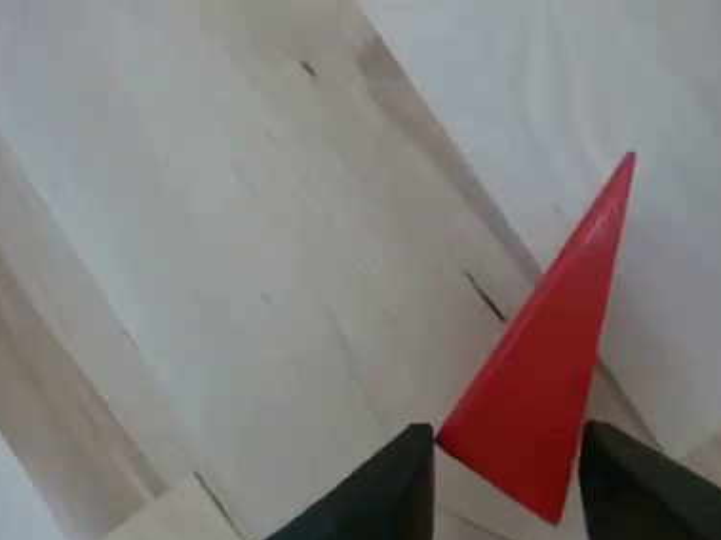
Starting from the current fingertip position, how should the arm move in the gripper frame to reach the red wedge at (543, 358) in centimetres?
=> 0.4 centimeters to the right / 2.0 centimeters up / 0.5 centimeters back
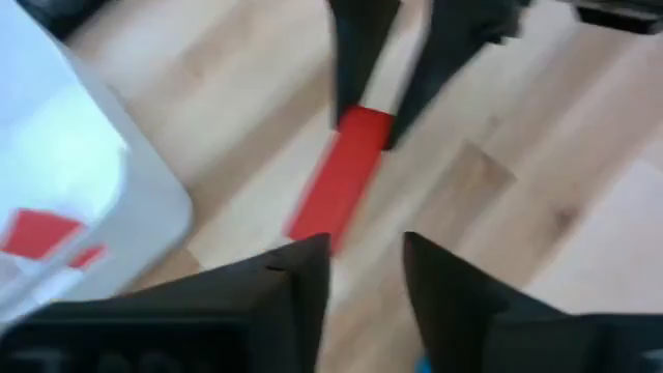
Starting from the current fingertip position, how should the arm move in the gripper frame to reach the bar at (340, 177) in centimetres?
=> 0.8 centimeters to the left / 0.8 centimeters up / 5.1 centimeters forward
